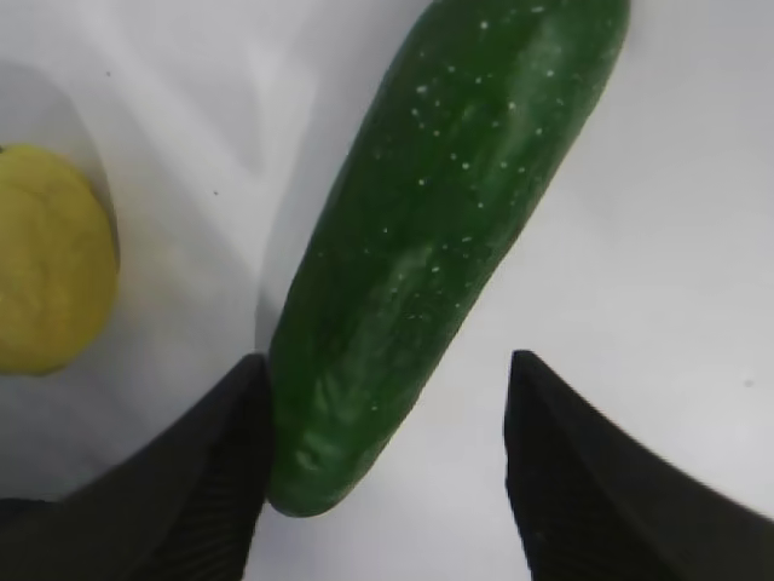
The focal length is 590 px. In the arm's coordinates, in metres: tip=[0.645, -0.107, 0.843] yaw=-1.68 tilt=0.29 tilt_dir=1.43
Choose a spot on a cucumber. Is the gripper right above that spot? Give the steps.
Cucumber: at (435, 230)
Spot straight below the gripper: (406, 344)
Error right in the picture ~ 0.005 m
Error up in the picture ~ 0.028 m
Picture right, in the arm's axes = (cos(yaw), sin(yaw)) = (cos(-1.68), sin(-1.68)) = (-0.109, -0.994)
Picture up, in the arm's axes = (-sin(yaw), cos(yaw)) = (0.994, -0.109)
Move = error right * picture right + error up * picture up = 0.005 * (-0.109, -0.994) + 0.028 * (0.994, -0.109) = (0.027, -0.008) m
Target = tip + move = (0.645, -0.107) + (0.027, -0.008) = (0.672, -0.115) m
Distance to move = sqrt(0.027**2 + (-0.008)**2) = 0.028 m
Lined up (within 0.02 m)? 0.028 >= 0.02, so no
